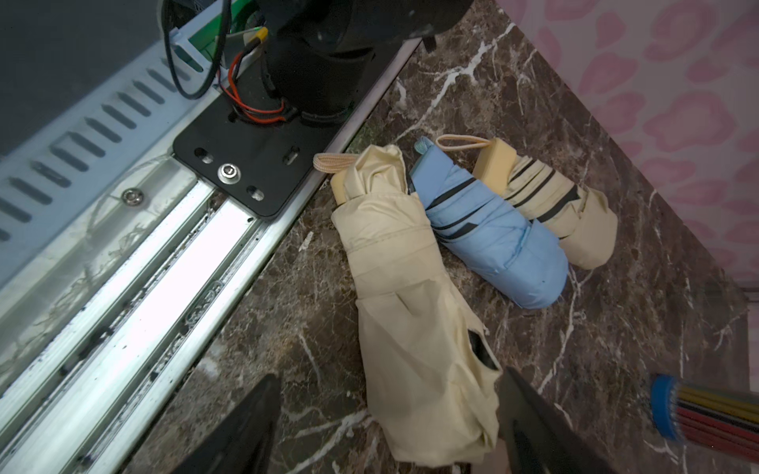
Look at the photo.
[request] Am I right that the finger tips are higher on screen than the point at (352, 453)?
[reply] Yes.
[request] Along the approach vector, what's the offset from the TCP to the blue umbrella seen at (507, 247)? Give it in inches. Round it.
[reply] 5 in ahead.
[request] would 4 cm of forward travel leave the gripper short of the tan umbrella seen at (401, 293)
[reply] Yes
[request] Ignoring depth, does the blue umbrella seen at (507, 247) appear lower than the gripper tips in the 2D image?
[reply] No.
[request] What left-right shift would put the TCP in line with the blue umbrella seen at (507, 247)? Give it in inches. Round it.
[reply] Something like 4 in to the right.
